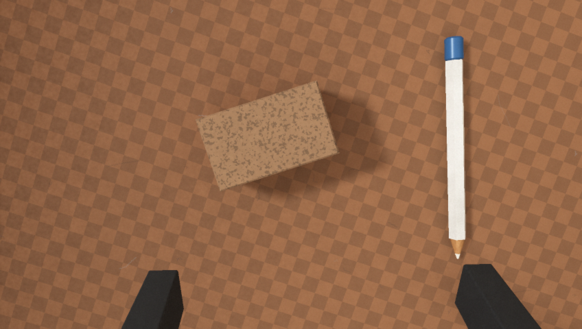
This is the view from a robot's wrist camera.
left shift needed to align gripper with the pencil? Nope.
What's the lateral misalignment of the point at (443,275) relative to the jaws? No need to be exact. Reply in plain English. The left/right gap between the gripper fingers and the point at (443,275) measures 9 cm to the right.
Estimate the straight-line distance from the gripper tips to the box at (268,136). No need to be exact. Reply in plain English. The box lies roughly 11 cm from the fingertips.
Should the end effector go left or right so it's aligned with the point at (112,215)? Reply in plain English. The point at (112,215) is positioned to the gripper's left.
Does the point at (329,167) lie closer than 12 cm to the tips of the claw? Nope.
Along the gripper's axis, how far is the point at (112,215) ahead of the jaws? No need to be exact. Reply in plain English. The gripper's remaining advance to be level with the point at (112,215) is 13 cm.
